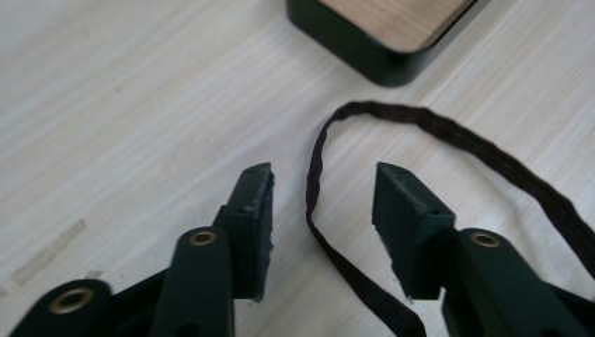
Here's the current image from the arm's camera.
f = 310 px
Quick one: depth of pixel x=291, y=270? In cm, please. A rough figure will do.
14
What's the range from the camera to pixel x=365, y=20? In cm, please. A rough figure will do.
18
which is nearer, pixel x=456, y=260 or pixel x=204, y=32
pixel x=456, y=260
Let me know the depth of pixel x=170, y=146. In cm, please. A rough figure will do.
17
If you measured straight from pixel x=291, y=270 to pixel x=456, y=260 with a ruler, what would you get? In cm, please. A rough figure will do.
9
